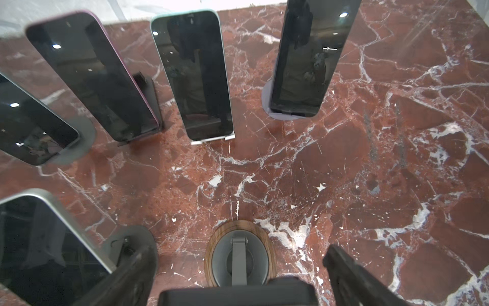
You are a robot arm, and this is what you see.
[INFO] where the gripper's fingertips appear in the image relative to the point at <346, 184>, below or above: below
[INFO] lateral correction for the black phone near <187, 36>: left
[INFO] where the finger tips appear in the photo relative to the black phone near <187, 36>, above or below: below
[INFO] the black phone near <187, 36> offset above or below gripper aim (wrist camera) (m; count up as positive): 0.109
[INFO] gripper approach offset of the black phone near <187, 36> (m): 0.153
